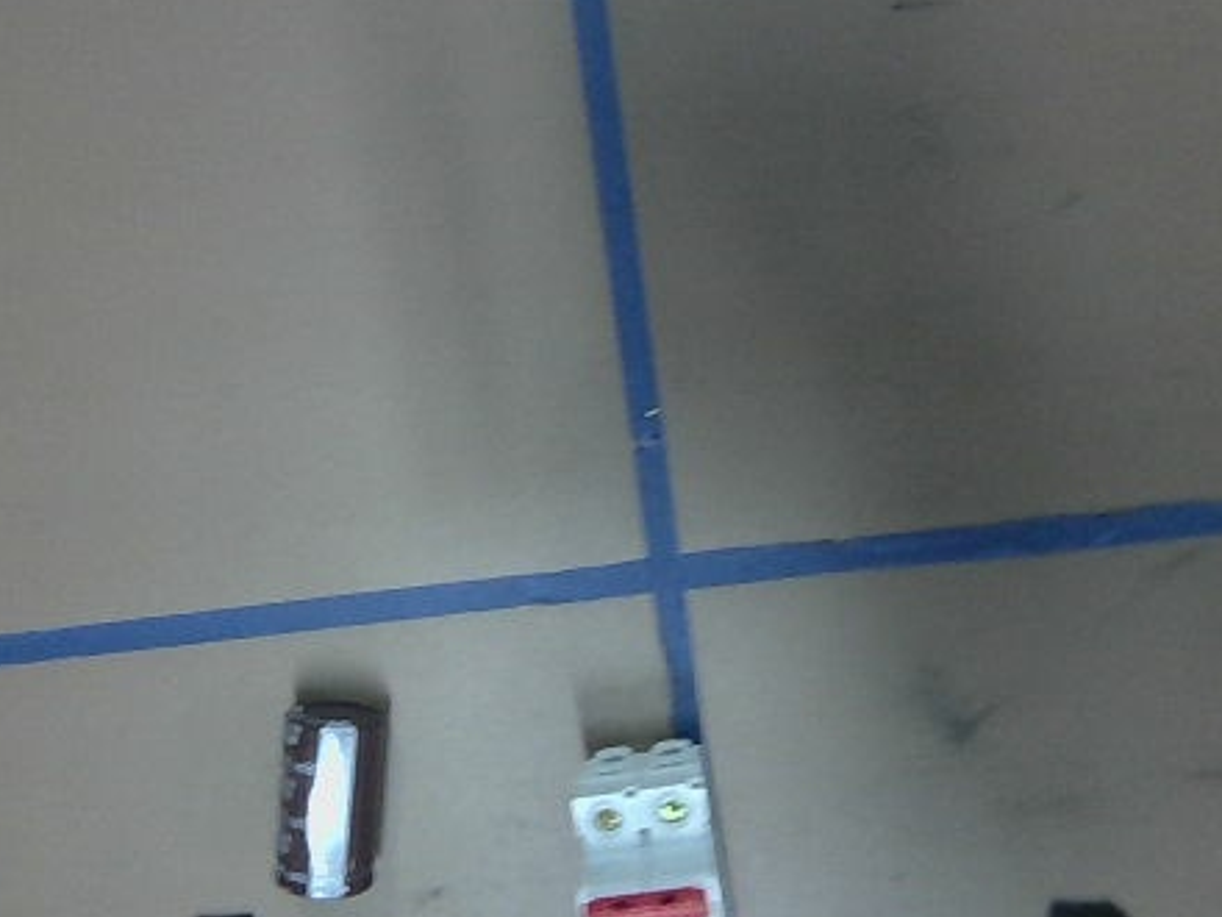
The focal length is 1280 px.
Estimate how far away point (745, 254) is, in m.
0.36
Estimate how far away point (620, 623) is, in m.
0.37
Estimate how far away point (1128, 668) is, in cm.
35.8
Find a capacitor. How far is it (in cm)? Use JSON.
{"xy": [331, 765], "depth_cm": 37.2}
